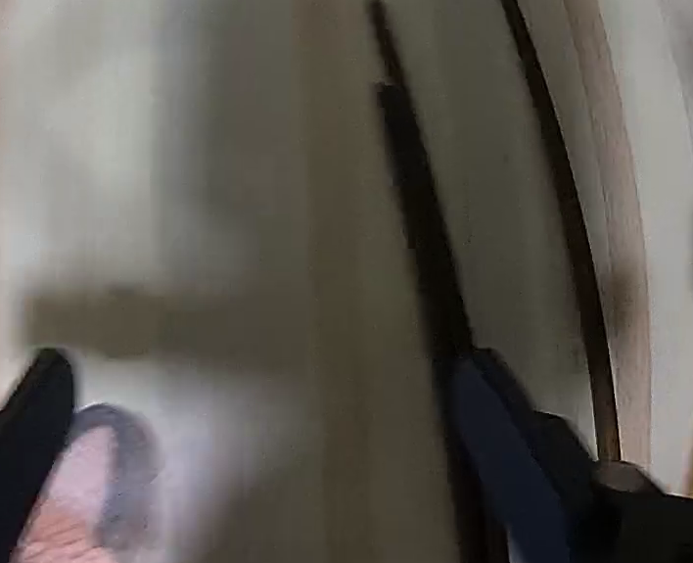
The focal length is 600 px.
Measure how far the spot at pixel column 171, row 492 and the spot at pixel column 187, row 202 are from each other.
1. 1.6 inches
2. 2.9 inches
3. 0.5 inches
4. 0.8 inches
2.
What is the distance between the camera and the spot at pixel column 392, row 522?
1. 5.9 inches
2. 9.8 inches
1.
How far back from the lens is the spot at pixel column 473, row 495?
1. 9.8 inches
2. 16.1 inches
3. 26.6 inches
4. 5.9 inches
4.
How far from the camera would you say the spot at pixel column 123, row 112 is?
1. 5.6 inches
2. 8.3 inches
1.
